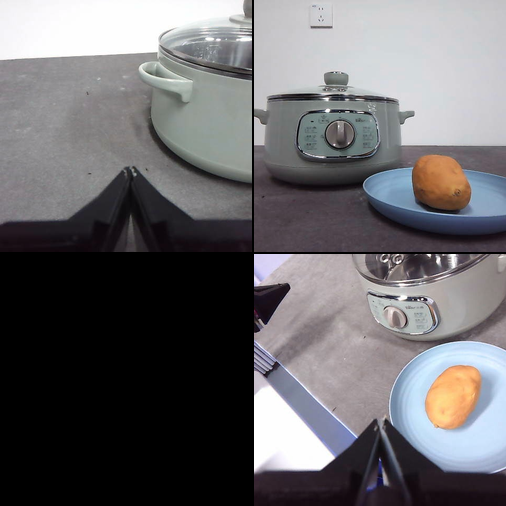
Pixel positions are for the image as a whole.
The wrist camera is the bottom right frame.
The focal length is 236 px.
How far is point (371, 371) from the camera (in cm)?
43.0
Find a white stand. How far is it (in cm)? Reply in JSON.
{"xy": [261, 433], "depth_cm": 43.9}
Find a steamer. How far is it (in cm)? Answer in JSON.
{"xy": [460, 304], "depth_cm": 33.0}
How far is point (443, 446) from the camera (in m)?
0.321
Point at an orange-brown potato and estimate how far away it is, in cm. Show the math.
Pixel: (454, 396)
Edges: (433, 424), (474, 366)
Apparent span = sqrt((474 - 433)^2 + (424 - 366)^2) = 71 px
Physical span ≈ 9.2 cm
Depth = focal length * physical span / apparent span = 236 * 9.2 / 71 = 30.6 cm
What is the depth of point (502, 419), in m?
0.315
